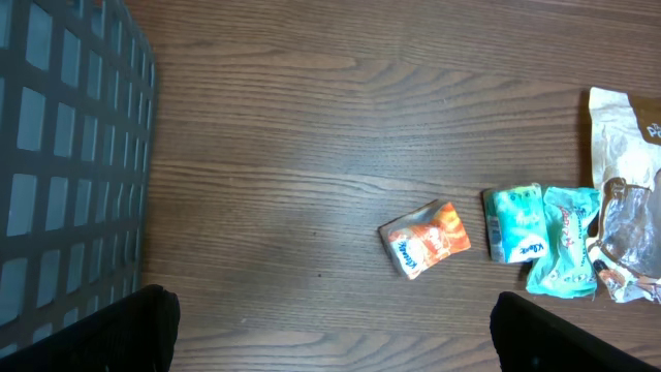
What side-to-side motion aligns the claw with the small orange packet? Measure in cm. 8.9 cm to the right
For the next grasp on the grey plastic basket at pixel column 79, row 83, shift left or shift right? Left
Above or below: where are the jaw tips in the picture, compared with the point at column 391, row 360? Above
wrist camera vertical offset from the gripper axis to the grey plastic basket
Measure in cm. 4.4 cm up
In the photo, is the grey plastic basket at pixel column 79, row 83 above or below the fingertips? Above
